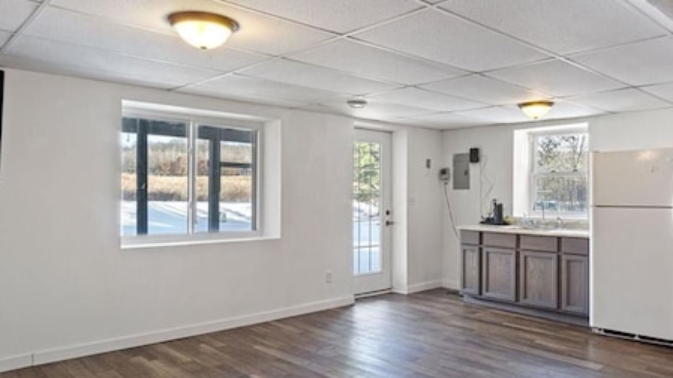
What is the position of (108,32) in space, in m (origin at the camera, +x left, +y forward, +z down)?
(1.24, 3.01, -0.86)

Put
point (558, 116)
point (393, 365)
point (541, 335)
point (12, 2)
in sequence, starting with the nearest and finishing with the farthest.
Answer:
point (12, 2) < point (393, 365) < point (541, 335) < point (558, 116)

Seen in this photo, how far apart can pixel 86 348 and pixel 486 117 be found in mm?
4453

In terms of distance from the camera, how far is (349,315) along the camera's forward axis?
17.9 feet

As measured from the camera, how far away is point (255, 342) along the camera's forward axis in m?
4.56

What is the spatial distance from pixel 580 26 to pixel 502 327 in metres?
3.22

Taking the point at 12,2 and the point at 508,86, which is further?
the point at 508,86

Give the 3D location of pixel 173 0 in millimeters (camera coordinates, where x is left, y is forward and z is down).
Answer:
(736, 2467, -855)

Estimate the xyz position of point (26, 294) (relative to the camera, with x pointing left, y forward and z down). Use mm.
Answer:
(2261, 4046, 777)

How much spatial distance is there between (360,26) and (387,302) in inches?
160

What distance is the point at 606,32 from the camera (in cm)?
265

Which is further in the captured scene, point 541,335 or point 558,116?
point 558,116

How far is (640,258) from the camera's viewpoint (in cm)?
434

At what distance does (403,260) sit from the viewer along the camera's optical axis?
6.70 m

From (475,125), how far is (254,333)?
145 inches

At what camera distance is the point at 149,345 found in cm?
454

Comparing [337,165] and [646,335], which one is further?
[337,165]

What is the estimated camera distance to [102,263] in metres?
4.39

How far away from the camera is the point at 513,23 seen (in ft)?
8.42

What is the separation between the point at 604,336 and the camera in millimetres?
4566

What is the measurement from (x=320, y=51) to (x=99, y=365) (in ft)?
9.27

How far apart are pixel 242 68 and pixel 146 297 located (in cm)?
219

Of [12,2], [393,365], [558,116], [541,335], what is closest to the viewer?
[12,2]
